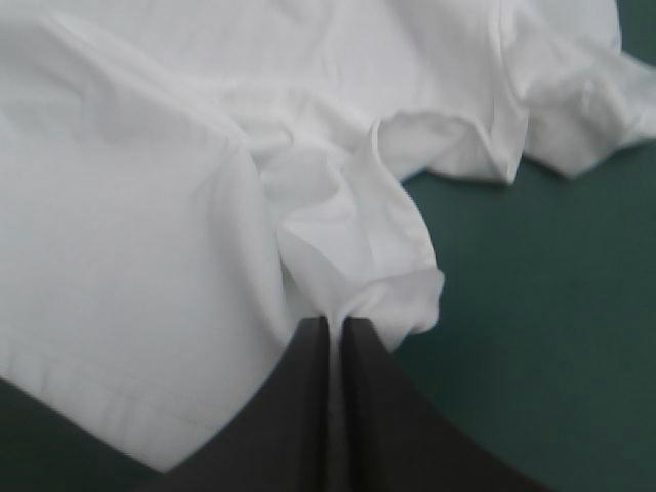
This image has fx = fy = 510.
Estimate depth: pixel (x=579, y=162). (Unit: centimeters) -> around 27.3 cm
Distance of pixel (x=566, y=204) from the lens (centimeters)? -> around 27.6 cm
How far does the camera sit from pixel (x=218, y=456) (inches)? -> around 2.6 in
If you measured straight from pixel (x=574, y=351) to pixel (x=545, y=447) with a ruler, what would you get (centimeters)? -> around 5.0 cm
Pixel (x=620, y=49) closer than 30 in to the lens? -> yes
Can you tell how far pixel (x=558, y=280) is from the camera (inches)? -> around 10.6 in
